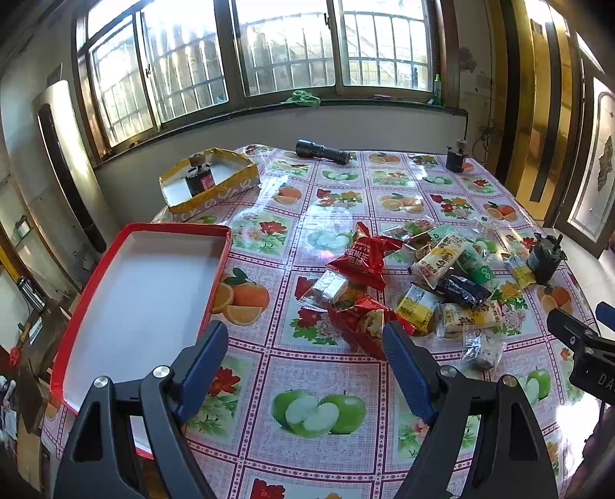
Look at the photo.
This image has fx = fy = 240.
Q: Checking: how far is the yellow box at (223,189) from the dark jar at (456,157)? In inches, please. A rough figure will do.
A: 23 in
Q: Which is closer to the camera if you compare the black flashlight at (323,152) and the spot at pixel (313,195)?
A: the spot at pixel (313,195)
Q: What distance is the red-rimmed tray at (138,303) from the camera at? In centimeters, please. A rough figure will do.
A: 25 cm
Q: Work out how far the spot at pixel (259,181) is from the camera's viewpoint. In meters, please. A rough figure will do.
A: 0.44 m
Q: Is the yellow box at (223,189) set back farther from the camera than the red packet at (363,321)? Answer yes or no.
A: yes
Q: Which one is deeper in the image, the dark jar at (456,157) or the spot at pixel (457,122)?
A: the spot at pixel (457,122)
